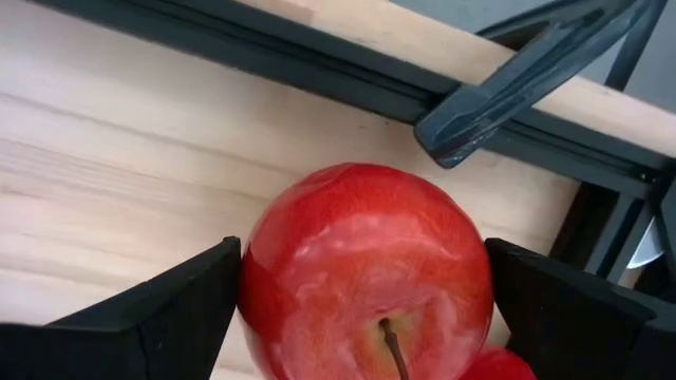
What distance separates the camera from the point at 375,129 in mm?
139

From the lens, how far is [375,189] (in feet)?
0.286

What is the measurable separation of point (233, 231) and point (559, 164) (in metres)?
0.131

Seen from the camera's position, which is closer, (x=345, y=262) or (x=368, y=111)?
(x=345, y=262)

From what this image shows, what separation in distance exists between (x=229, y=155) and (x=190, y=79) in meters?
0.032

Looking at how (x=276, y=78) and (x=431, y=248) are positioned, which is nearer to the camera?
(x=431, y=248)

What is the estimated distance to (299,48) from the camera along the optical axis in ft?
0.367

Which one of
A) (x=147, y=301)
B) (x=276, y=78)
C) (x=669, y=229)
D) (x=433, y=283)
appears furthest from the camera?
(x=669, y=229)

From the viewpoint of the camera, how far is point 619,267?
0.145 meters

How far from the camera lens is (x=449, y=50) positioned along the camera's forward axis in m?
0.124

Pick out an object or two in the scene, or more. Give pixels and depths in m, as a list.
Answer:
- red apple (359,253): 0.080 m

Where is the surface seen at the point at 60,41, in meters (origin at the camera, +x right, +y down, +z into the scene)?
(-0.099, -0.054, 0.122)

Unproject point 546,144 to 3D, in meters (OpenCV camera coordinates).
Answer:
(0.078, -0.018, 0.125)

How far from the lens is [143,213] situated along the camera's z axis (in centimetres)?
13.9

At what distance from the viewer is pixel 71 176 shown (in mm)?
133

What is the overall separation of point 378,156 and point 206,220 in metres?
0.077

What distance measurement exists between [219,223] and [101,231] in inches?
1.90

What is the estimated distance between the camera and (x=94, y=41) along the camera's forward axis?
0.123 m
